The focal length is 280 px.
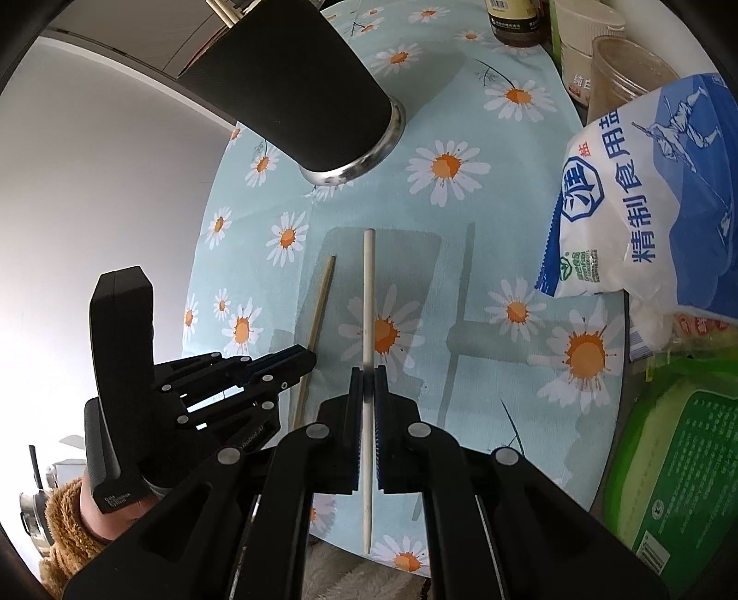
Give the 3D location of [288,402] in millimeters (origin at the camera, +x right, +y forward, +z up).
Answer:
(-66, 225, -82)

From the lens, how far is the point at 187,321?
33.6cm

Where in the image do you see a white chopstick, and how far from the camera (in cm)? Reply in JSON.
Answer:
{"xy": [369, 296], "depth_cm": 13.0}

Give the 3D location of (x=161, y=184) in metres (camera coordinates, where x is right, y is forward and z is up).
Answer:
(-1.058, 1.080, 0.625)

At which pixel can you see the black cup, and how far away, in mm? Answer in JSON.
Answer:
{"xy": [295, 93], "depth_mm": 141}

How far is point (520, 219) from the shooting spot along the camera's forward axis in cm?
15.5

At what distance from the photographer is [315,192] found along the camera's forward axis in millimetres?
246

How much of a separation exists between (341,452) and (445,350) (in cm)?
11.4

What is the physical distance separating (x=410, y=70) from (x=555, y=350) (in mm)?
289

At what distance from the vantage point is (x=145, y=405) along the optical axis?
8.6 centimetres

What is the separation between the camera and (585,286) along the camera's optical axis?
121mm

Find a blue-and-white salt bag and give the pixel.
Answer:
[645,194]

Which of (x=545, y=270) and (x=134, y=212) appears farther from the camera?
(x=134, y=212)

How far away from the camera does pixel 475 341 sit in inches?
6.34

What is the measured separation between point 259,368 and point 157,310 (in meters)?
1.390

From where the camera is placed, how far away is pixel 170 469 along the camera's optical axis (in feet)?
0.286

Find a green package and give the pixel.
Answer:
(677, 462)

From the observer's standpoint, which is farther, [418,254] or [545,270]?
[418,254]

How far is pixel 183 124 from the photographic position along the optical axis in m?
1.093

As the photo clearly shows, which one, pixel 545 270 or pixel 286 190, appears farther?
pixel 286 190

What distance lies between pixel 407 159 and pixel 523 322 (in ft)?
0.490
